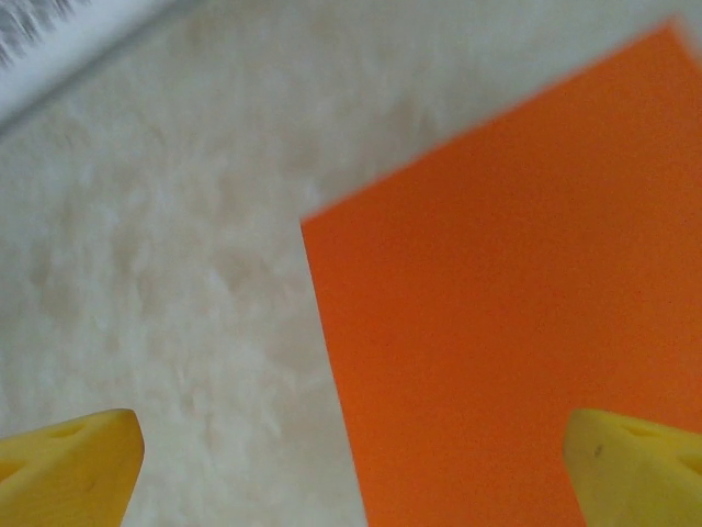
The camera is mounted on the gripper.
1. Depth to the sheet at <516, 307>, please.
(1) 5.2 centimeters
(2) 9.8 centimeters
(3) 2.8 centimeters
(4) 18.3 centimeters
(4) 18.3 centimeters
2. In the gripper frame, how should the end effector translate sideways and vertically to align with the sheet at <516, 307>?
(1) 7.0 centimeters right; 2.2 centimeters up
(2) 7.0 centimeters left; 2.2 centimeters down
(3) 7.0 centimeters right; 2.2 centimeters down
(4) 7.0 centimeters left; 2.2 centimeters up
(3) 7.0 centimeters right; 2.2 centimeters down
